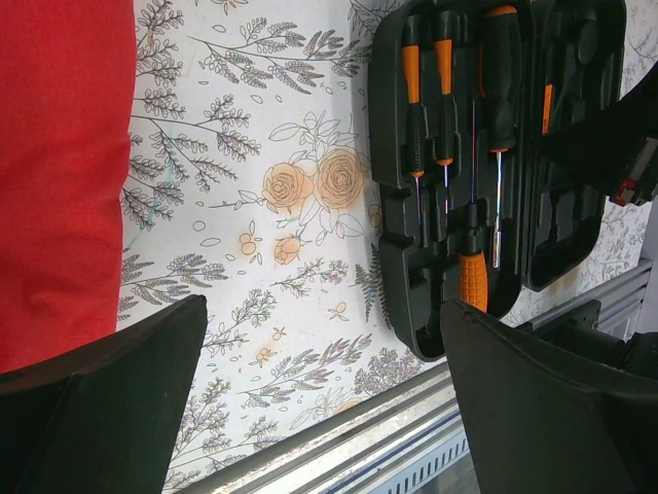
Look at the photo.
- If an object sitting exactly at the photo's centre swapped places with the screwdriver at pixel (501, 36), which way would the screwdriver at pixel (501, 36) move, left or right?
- Left
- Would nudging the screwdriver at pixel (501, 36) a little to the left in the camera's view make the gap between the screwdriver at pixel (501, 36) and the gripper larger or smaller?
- Smaller
